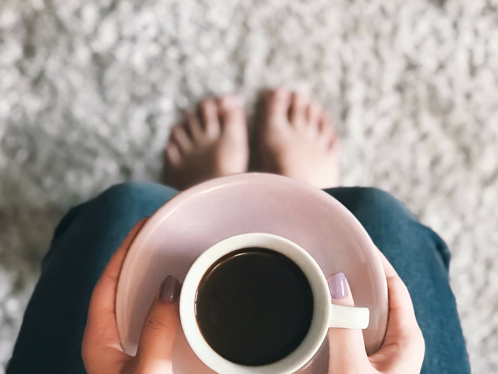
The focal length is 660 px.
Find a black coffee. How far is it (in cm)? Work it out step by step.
Position in the image: (254, 306)
Edge pixels: (208, 343), (299, 269)
Apparent span = sqrt((299 - 208)**2 + (343 - 269)**2) = 117 px
True span ~ 6.6 cm
Distance from the camera = focal length * true span / apparent span = 660 * 6.6 / 117 = 37.2 cm
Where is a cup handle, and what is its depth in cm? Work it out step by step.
Position in the image: (348, 317)
Edge pixels: (328, 316), (369, 318)
Apparent span = sqrt((369 - 328)**2 + (318 - 316)**2) = 41 px
True span ~ 2.1 cm
Distance from the camera = focal length * true span / apparent span = 660 * 2.1 / 41 = 33.8 cm
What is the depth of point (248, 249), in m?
0.37
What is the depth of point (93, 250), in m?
0.47
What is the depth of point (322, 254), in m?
0.37
